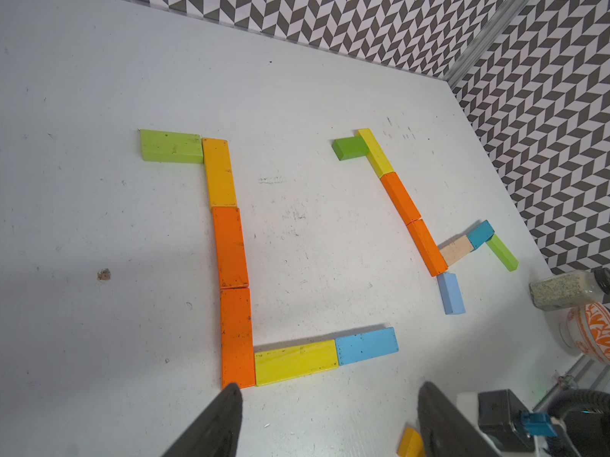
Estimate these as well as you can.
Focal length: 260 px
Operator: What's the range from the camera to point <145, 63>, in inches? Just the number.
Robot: 14.1
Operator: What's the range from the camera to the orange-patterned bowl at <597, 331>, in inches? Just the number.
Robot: 16.2
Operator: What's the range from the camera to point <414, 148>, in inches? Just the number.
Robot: 21.2
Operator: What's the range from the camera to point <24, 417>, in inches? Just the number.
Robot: 7.3
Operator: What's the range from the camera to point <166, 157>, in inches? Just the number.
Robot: 11.8
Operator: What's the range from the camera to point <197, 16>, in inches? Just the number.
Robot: 17.1
